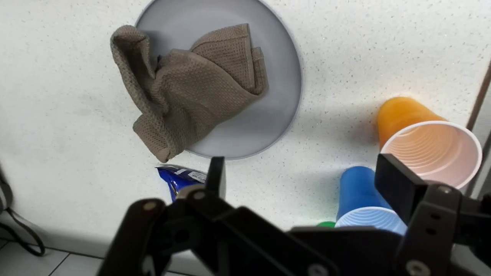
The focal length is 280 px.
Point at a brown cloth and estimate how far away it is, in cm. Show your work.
Position in the image: (191, 90)
Opposite edges: (131, 97), (263, 60)
Apparent span = sqrt((263 - 131)^2 + (97 - 60)^2) = 137 px
True span ≈ 18.2 cm
Distance = focal length * true span / apparent span = 280 * 18.2 / 137 = 37.2 cm
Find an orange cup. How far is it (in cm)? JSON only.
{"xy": [434, 145], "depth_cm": 33.2}
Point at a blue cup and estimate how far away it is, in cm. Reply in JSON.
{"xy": [360, 196], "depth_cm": 36.1}
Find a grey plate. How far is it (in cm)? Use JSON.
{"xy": [174, 20], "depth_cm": 39.0}
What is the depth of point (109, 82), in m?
0.467
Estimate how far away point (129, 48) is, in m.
0.370
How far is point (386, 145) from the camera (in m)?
0.290
